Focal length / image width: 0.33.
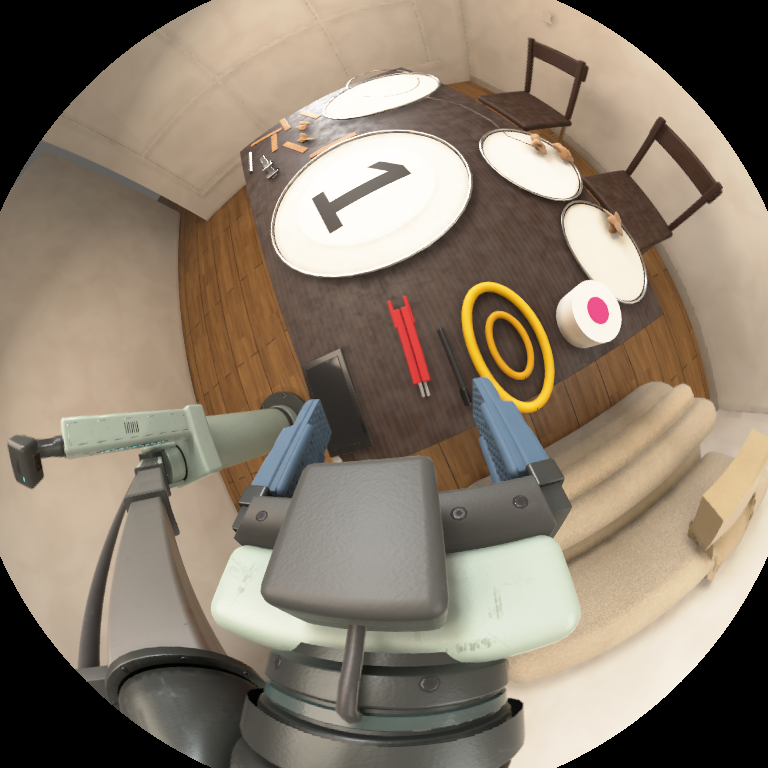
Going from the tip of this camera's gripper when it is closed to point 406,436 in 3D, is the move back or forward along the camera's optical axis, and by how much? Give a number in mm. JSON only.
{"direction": "forward", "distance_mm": 478}

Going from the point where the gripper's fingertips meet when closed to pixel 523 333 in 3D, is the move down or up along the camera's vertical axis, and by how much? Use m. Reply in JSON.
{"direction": "up", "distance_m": 0.136}

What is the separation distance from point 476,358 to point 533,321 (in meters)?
0.176

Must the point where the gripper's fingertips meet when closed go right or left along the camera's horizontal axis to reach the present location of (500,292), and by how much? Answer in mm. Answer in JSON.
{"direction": "right", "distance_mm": 279}

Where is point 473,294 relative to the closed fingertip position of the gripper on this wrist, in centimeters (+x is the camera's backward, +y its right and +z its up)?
(-41.0, 21.0, 23.4)

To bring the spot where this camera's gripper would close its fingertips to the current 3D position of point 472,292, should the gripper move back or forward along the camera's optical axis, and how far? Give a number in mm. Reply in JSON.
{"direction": "forward", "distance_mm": 411}

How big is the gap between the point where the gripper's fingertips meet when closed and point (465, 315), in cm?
49.0

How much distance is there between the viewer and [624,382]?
106.2 cm

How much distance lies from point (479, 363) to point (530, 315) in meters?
0.181

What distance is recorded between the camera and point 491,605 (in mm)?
35

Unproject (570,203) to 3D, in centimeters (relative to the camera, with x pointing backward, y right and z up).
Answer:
(-48.4, 56.9, 55.1)

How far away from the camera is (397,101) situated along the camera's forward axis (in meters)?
0.629

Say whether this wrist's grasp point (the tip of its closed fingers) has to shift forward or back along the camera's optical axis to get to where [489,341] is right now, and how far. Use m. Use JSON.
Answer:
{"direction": "forward", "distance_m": 0.401}

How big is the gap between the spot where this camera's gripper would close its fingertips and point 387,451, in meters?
0.517

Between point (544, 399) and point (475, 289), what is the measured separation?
1.035 feet

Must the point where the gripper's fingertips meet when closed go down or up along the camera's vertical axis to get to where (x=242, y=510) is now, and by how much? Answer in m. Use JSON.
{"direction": "down", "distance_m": 0.036}

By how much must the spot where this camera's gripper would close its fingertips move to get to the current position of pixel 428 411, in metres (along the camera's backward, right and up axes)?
(-0.464, 0.102, -0.053)

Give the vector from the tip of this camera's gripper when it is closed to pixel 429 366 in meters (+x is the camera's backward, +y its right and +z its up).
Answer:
(-0.464, 0.104, 0.058)

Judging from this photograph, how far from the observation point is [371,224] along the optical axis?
0.650m

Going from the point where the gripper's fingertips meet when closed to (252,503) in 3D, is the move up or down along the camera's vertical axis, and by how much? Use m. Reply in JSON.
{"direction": "down", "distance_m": 0.027}
